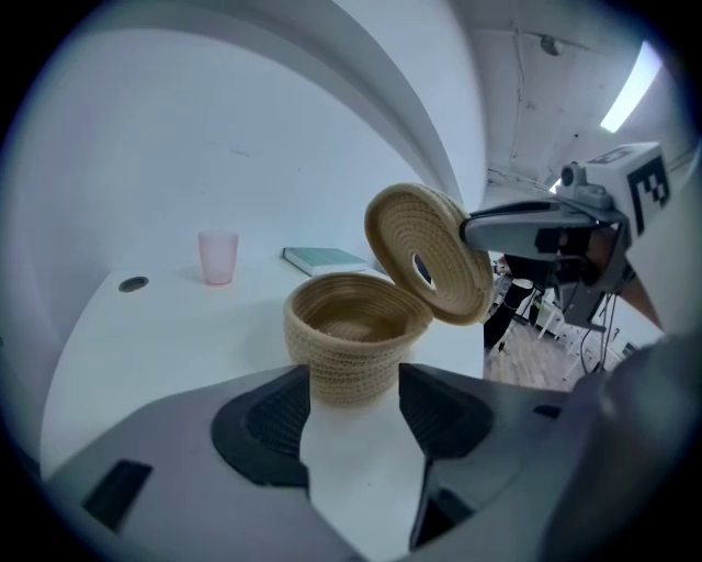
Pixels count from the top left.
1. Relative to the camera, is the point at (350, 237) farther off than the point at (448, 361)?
yes
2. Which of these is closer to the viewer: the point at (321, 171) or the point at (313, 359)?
Looks like the point at (313, 359).
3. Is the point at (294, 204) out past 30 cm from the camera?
yes
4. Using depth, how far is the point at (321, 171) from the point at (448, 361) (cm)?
About 63.4 cm, straight-line.
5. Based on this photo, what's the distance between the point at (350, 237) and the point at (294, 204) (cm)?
31.6 cm or so.
